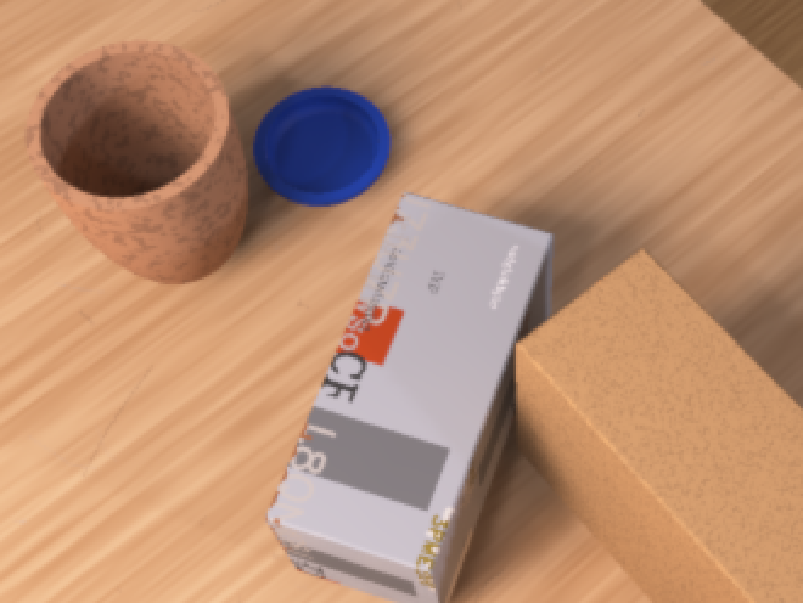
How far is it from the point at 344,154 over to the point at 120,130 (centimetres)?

8.2 cm

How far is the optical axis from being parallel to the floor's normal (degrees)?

26°

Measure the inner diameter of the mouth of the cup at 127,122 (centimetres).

5.6 cm

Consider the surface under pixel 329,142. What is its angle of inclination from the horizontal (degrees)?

0°

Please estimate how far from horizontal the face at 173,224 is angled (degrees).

88°

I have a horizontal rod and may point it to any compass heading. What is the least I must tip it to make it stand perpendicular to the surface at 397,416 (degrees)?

90°

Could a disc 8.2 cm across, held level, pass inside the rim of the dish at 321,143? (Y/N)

N

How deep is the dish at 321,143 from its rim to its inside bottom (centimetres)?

0.7 cm

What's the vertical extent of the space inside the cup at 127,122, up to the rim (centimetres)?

6.9 cm

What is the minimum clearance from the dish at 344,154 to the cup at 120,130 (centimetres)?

0.9 cm

